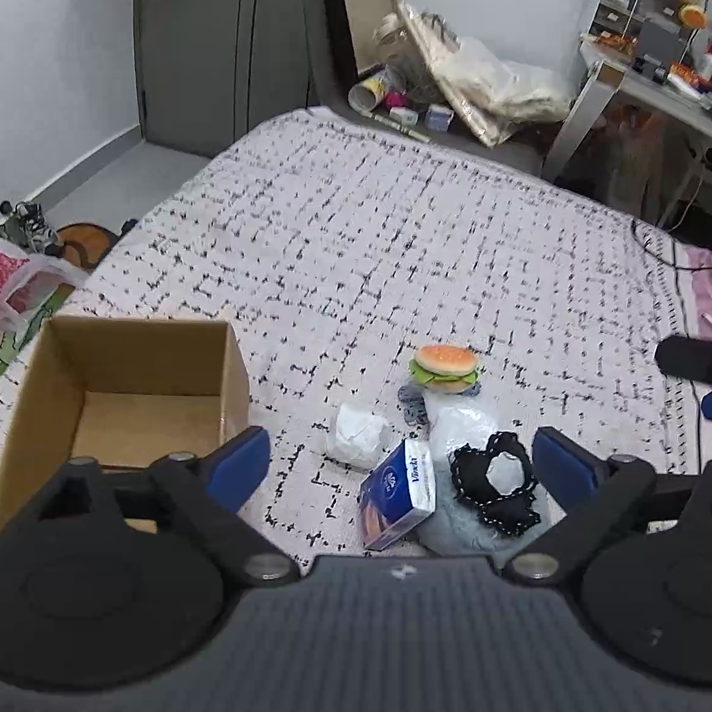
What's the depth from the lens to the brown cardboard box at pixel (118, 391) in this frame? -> roughly 13.1 inches
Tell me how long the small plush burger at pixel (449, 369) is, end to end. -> roughly 2.1 inches
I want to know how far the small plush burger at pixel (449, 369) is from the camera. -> roughly 13.5 inches
